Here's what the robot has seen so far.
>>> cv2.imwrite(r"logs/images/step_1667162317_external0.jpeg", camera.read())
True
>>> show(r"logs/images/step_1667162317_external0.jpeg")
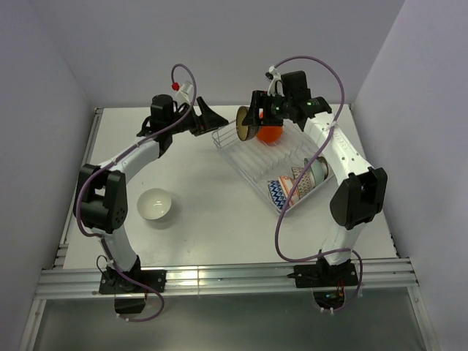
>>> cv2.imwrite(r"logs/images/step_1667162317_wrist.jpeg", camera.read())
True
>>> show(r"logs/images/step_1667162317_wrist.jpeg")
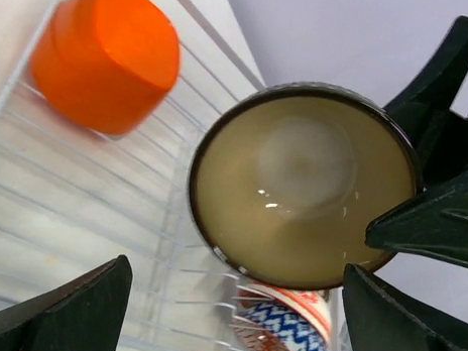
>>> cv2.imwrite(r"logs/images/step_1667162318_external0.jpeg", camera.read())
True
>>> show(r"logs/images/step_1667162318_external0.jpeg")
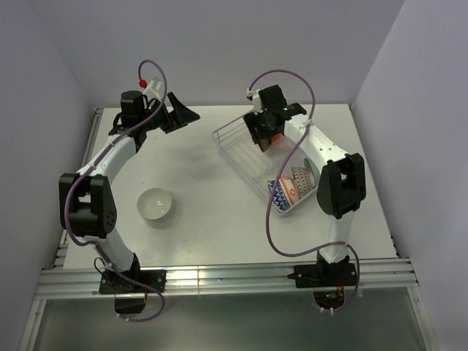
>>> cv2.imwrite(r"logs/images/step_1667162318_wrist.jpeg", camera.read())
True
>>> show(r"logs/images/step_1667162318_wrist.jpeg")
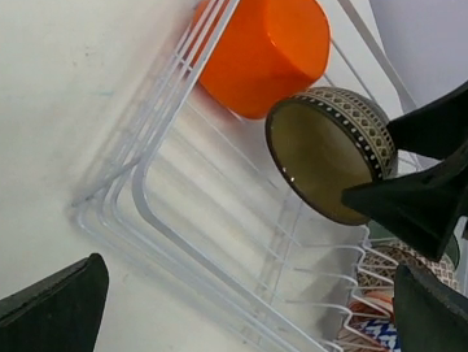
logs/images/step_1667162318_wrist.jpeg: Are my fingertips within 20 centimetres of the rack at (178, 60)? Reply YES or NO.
NO.

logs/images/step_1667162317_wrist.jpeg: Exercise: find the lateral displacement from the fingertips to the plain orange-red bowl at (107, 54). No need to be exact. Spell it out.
Ten centimetres to the left.

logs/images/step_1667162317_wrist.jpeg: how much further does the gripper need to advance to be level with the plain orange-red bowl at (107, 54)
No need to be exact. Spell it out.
Twenty centimetres.

